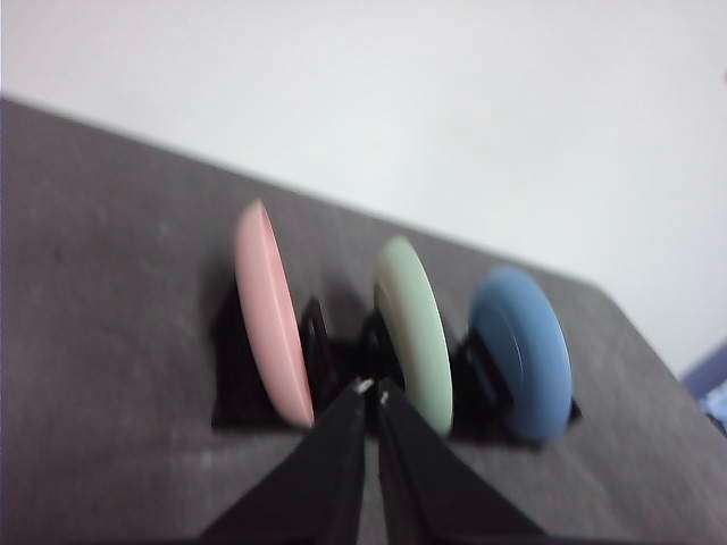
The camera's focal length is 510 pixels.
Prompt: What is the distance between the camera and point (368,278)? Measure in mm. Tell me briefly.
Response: Close to 734 millimeters.

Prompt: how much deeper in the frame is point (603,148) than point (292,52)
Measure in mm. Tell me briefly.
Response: My estimate is 218 millimeters.

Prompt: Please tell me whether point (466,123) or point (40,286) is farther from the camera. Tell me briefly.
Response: That's point (466,123).

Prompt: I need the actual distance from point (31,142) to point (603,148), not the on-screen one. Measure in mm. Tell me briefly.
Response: 862 millimeters or so.

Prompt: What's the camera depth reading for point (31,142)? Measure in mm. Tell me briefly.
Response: 596 millimeters, roughly.

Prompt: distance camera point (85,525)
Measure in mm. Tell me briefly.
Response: Its depth is about 339 millimeters.

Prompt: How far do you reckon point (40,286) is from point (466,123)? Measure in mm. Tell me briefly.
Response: approx 625 millimeters

